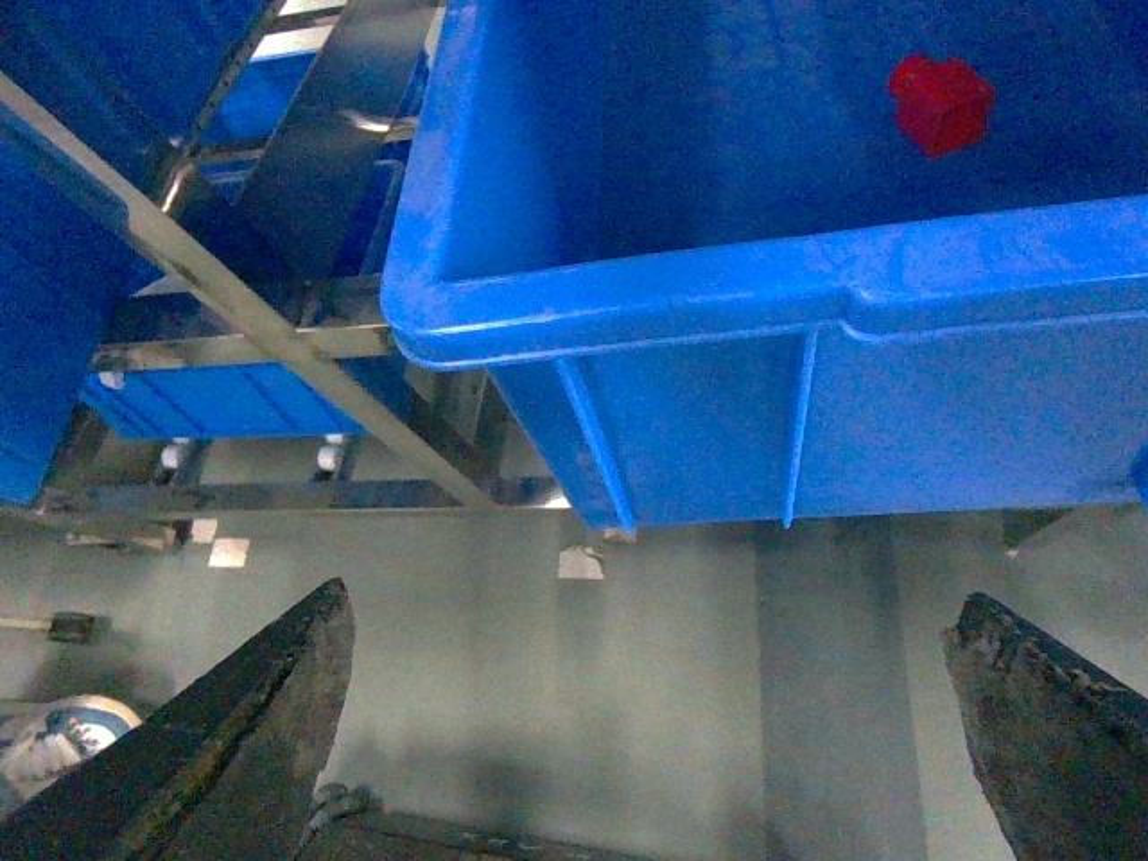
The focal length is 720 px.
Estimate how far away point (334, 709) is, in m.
0.09
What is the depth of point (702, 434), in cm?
23.6
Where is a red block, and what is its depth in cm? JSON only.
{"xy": [937, 99], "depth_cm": 38.6}
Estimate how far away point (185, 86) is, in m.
0.56
